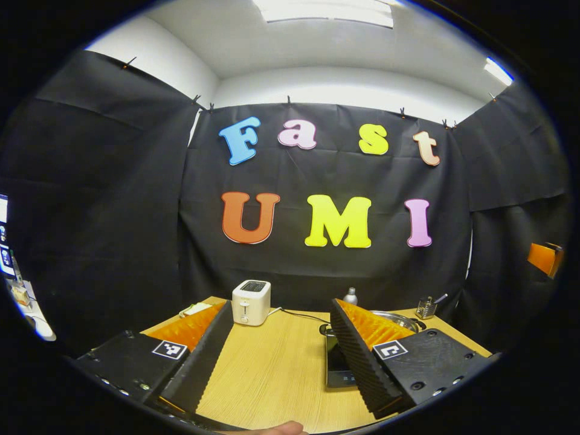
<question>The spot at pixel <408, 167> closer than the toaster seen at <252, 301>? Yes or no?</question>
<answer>no</answer>
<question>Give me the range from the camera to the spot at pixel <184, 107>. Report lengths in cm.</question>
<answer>The depth is 88.8cm.</answer>
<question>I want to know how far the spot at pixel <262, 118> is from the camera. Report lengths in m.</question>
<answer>Roughly 1.056m from the viewpoint.</answer>
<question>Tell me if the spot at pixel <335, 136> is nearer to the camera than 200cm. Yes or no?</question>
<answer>yes</answer>
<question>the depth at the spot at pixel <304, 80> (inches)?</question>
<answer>It's roughly 50.1in from the lens.</answer>
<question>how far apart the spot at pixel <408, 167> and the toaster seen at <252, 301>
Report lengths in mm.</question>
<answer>That's roughly 1145mm.</answer>
